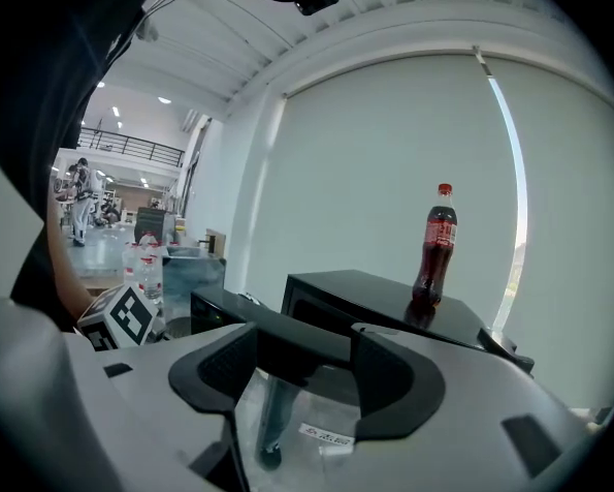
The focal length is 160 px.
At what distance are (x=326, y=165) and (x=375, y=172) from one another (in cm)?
31.9

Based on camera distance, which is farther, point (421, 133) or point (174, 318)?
point (174, 318)

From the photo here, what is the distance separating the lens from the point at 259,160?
1268mm

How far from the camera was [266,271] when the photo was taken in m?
1.20

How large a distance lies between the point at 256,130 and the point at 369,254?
138.1cm

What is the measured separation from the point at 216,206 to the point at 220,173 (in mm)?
413

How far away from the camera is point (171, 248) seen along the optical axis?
3.585 feet

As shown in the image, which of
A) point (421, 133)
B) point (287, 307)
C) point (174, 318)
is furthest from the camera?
point (174, 318)

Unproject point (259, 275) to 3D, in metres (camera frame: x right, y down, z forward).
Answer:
(-0.397, 0.246, 1.257)

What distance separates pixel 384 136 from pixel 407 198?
37.9 cm

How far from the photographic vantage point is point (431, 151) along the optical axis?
561mm

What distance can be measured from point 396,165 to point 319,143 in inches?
22.13

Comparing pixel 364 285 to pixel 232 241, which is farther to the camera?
pixel 232 241

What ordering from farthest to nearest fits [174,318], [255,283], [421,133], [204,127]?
1. [204,127]
2. [255,283]
3. [174,318]
4. [421,133]

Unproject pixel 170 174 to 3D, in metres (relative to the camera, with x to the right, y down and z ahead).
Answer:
(-4.632, -2.495, 4.018)

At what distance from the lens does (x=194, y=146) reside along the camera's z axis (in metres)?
4.18

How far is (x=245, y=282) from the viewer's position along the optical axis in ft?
4.55

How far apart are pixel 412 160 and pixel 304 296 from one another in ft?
2.61

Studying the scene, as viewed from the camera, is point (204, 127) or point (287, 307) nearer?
point (287, 307)

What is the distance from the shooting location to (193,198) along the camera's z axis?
92.40 inches

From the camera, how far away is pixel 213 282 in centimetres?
115.4

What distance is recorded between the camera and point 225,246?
1255 millimetres

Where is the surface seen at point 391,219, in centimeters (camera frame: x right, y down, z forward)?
(39.7, -12.5, 68.1)
